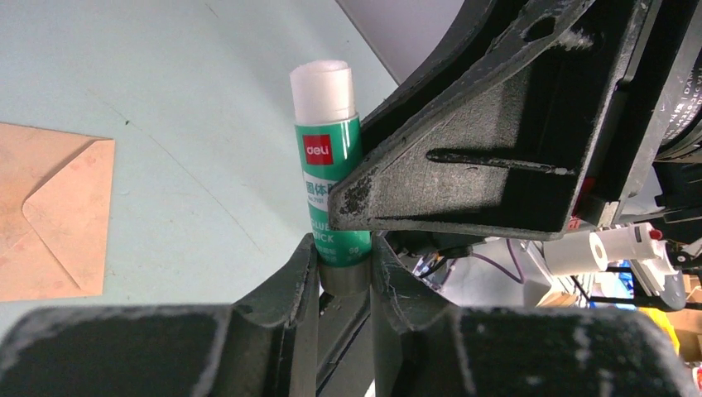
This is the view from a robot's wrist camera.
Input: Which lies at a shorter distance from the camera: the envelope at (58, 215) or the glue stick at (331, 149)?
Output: the glue stick
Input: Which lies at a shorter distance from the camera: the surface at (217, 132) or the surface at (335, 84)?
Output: the surface at (335, 84)
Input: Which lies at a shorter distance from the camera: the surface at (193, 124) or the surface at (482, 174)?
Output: the surface at (482, 174)
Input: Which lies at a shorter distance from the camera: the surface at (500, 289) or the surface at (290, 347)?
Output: the surface at (290, 347)
